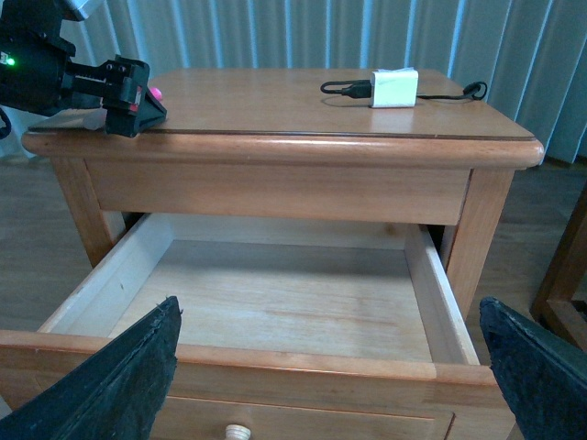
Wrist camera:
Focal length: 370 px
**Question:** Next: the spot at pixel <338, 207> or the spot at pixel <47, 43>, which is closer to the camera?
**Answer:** the spot at pixel <47, 43>

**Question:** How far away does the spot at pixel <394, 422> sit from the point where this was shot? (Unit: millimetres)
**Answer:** approx. 246 mm

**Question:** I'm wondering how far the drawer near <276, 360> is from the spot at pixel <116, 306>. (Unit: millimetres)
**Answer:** approx. 241 mm

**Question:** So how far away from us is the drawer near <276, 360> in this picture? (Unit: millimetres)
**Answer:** approx. 234 mm

